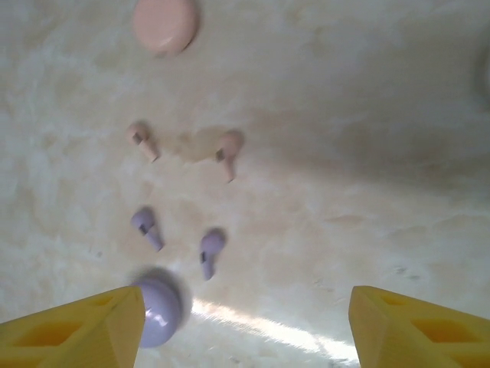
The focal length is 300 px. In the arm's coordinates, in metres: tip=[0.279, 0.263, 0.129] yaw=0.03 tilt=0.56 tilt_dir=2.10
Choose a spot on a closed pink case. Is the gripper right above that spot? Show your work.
Closed pink case: pixel (165, 24)
Where the gripper would land: (295, 245)
Offset right in the picture ≈ -0.086 m
Offset up in the picture ≈ 0.158 m
Picture right, in the arm's axes = (cos(yaw), sin(yaw)) = (cos(0.03), sin(0.03)) = (1.000, 0.030)
Picture up, in the arm's axes = (-sin(yaw), cos(yaw)) = (-0.030, 1.000)
Move = offset right * picture right + offset up * picture up = -0.086 * (1.000, 0.030) + 0.158 * (-0.030, 1.000) = (-0.091, 0.155) m
Goal = tip + move = (0.279, 0.263) + (-0.091, 0.155) = (0.188, 0.418) m
Distance to move = sqrt((-0.091)^2 + 0.155^2) = 0.180 m
Lined up (within 0.02 m)? 0.180 >= 0.02, so no
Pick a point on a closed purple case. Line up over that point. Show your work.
Closed purple case: pixel (158, 310)
Where the gripper would land: (295, 245)
Offset right in the picture ≈ -0.095 m
Offset up in the picture ≈ -0.047 m
Picture right, in the arm's axes = (cos(yaw), sin(yaw)) = (cos(0.03), sin(0.03)) = (1.000, 0.030)
Picture up, in the arm's axes = (-sin(yaw), cos(yaw)) = (-0.030, 1.000)
Move = offset right * picture right + offset up * picture up = -0.095 * (1.000, 0.030) + (-0.047) * (-0.030, 1.000) = (-0.094, -0.050) m
Goal = tip + move = (0.279, 0.263) + (-0.094, -0.050) = (0.185, 0.213) m
Distance to move = sqrt((-0.094)^2 + (-0.050)^2) = 0.106 m
Lined up already (within 0.02 m)? 0.106 >= 0.02, so no
